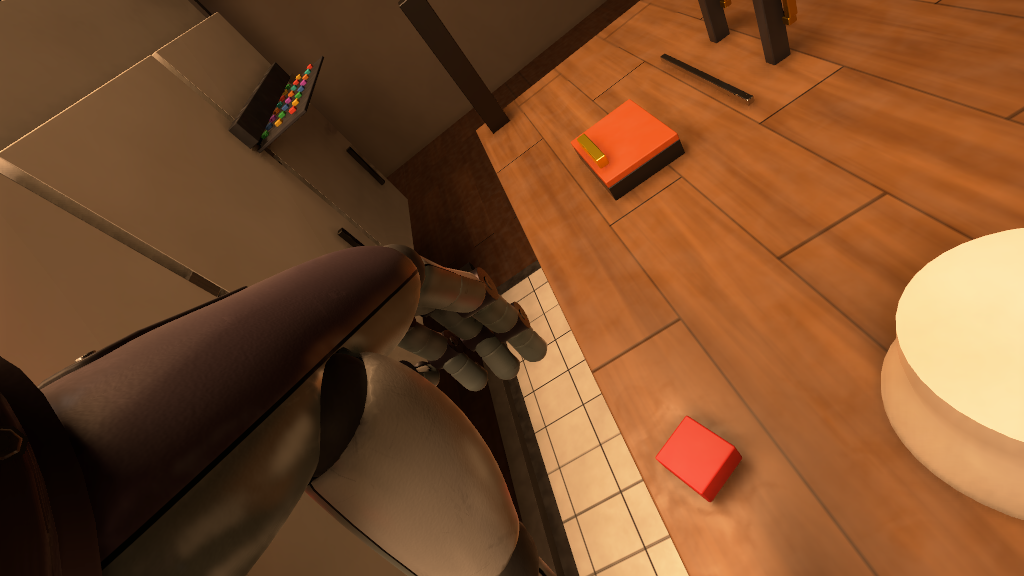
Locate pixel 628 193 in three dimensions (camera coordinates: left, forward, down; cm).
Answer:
(-17.6, 68.6, -14.3)

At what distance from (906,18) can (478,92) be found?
724 millimetres

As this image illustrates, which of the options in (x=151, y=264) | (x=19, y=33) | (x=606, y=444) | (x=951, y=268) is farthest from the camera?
(x=606, y=444)

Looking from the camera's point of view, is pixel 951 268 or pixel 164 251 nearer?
pixel 951 268

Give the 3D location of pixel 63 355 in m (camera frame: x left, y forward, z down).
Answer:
(0.505, 0.510, 0.076)

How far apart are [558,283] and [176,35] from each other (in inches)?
52.05

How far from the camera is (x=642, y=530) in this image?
3.870 feet

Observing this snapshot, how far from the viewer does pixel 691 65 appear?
0.784 meters

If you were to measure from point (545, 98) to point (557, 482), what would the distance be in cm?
108.7

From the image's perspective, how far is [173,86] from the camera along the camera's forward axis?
38.75 inches

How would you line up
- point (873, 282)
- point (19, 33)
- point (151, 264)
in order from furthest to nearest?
1. point (19, 33)
2. point (151, 264)
3. point (873, 282)

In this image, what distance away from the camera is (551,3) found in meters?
3.240

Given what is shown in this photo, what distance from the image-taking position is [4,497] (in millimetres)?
39

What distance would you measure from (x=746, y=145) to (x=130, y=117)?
1033 mm

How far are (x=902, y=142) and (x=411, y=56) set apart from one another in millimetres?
3338

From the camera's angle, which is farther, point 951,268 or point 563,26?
point 563,26

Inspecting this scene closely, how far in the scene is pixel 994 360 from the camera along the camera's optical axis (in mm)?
260

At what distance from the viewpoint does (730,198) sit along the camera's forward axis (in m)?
0.573

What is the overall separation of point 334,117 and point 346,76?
31.4cm

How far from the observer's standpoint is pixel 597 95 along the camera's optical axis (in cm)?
90.4

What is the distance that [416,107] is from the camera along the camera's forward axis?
3.467 m

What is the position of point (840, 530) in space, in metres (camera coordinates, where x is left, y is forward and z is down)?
(-0.246, 0.339, 0.182)
